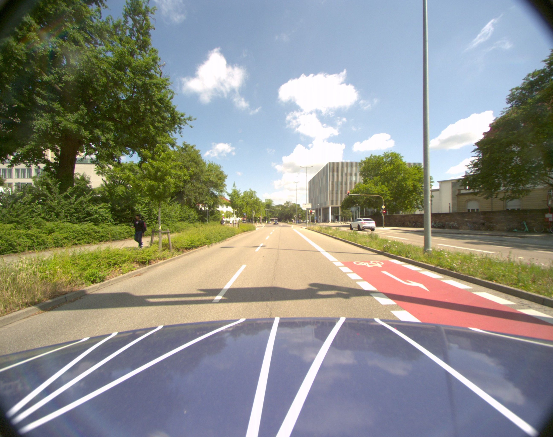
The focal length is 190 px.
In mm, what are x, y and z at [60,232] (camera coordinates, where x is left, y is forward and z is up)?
(11037, 9889, -580)

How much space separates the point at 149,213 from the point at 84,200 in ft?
17.8

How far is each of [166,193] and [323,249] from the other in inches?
303

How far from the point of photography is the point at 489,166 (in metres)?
19.2

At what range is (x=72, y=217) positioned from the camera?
10.8 m

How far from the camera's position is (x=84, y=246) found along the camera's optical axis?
34.9ft

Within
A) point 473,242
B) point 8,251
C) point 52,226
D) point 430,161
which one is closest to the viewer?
point 430,161

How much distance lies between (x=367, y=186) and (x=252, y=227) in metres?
24.9

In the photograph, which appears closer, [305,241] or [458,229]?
[305,241]

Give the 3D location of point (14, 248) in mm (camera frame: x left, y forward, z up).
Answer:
(10614, 7844, -1121)

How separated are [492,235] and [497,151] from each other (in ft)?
25.5

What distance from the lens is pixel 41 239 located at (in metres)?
8.76

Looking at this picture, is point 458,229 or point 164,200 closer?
point 164,200

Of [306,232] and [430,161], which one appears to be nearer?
[430,161]

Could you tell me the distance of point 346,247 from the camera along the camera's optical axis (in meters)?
10.6

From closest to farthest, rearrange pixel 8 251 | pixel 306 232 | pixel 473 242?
pixel 8 251
pixel 473 242
pixel 306 232

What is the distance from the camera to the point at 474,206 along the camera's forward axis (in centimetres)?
3623

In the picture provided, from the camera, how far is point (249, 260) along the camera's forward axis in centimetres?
800

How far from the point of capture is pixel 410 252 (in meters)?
7.71

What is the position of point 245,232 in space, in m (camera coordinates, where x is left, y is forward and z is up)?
(3.96, 24.10, -1.47)

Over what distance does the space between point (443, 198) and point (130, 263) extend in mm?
76951

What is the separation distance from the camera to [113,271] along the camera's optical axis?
587 centimetres

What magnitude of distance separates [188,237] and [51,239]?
615 cm
